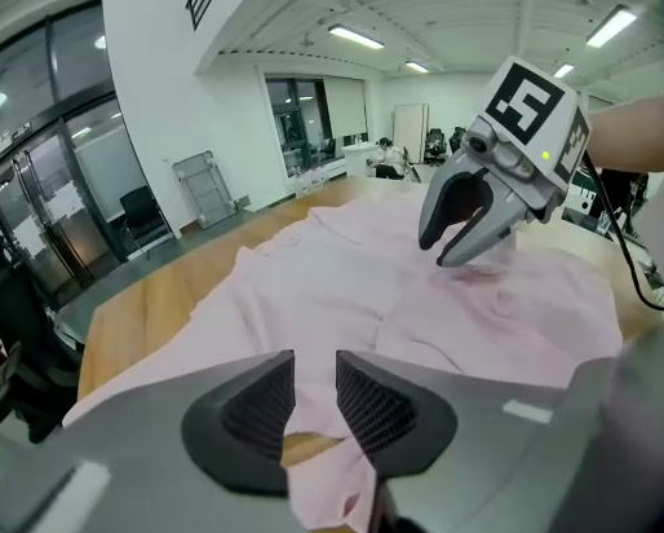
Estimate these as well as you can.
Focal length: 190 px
### Does point (429, 261) lie beyond 0.2 m of the camera? True or false?
True

### What distance separates point (359, 305) from the camera? Report lengths in meters. Roughly is fine.
0.2 m

### How far off is point (326, 148) from point (346, 148)? Report lengths in meters. Roughly is fine.
0.9 m

